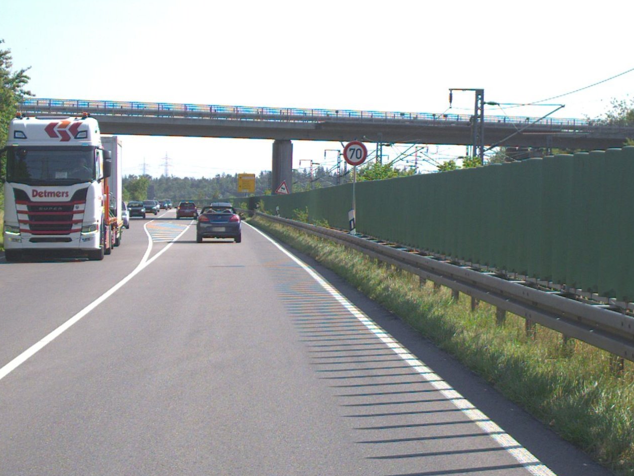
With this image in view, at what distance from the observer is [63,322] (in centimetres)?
2128

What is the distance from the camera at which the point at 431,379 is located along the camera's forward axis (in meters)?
14.8

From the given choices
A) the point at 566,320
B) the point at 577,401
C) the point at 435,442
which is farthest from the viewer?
the point at 566,320

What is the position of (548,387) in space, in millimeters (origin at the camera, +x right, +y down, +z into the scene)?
(1743, 1113, 12977)

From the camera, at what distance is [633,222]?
1350 cm

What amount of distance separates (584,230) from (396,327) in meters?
5.59

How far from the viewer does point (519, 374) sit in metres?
14.5

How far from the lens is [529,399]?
13239 mm

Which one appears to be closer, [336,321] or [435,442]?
[435,442]

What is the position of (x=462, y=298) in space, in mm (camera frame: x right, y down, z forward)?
(1928, 800, 22931)

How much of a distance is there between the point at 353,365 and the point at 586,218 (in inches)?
99.7

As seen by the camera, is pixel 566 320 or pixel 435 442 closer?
pixel 435 442

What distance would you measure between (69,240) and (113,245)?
4.26ft

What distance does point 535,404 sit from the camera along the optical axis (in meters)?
13.0

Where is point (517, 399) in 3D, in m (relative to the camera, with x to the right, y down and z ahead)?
(1.55, 1.24, 13.36)

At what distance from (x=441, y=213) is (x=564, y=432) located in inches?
605

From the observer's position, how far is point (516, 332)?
1854cm

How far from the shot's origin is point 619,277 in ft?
45.7

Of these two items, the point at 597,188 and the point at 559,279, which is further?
the point at 559,279

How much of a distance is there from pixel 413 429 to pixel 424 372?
380 centimetres

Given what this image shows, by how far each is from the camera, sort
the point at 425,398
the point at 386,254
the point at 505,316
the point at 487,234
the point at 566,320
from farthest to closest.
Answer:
1. the point at 386,254
2. the point at 487,234
3. the point at 505,316
4. the point at 566,320
5. the point at 425,398

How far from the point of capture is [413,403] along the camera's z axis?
12960 mm

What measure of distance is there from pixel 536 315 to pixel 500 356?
0.57 m
